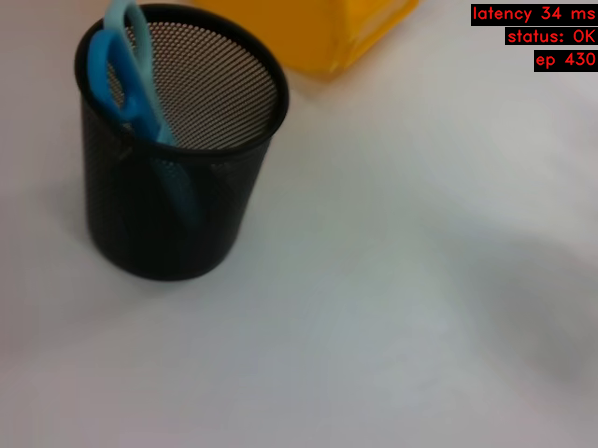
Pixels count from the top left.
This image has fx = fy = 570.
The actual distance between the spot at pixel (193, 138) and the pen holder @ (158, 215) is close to 7.2 cm.
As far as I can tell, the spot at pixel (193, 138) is 30.4 cm from the camera.
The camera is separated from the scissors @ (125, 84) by 22.7 cm.
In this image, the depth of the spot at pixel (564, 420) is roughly 30.4 cm.
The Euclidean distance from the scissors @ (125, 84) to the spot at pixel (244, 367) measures 13.9 cm.
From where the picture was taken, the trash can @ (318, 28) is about 35.6 cm away.
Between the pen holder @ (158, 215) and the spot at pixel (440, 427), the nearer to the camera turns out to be the pen holder @ (158, 215).
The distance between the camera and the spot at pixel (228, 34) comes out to 25.6 cm.
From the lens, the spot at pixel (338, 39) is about 35.2 cm away.
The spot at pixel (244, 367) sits 27.3 cm from the camera.
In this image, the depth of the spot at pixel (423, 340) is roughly 30.9 cm.
